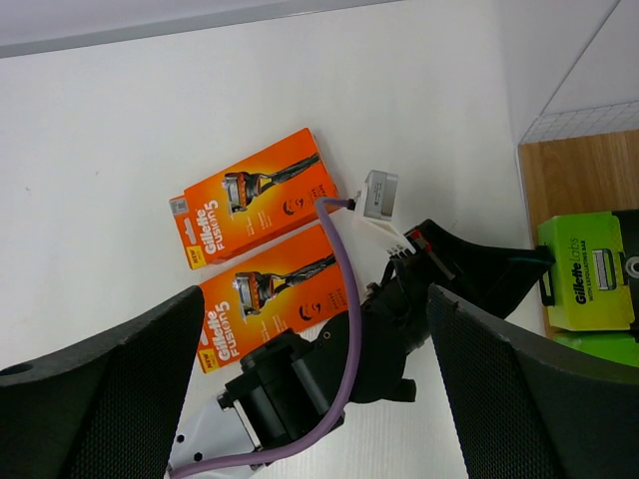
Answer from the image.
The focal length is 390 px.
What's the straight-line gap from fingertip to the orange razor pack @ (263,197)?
32.5 cm
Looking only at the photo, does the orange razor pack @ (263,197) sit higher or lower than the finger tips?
higher
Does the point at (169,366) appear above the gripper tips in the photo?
no
